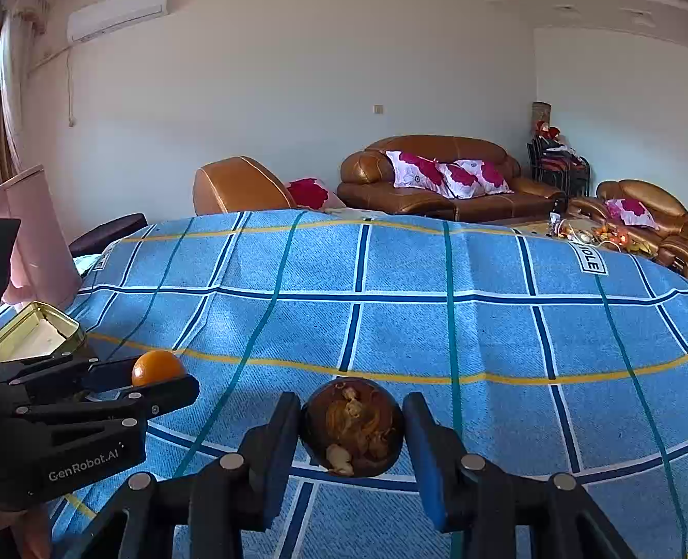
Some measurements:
What is the distance between the camera and the dark brown mangosteen at pixel (354, 425)? In feet, please.
About 0.3 feet
distance from camera to the spot at pixel (103, 220)? In feet, please.
About 6.3 feet
Based on this photo, what's the distance between the orange at pixel (155, 367) and the dark brown mangosteen at pixel (354, 425)? In feet, please.
About 0.4 feet
What's the camera depth reading for the orange at pixel (155, 367)? In feet, please.
About 0.5 feet
What's the z-distance of the spot at pixel (527, 217) from the camera? In feet, please.
About 7.8 feet
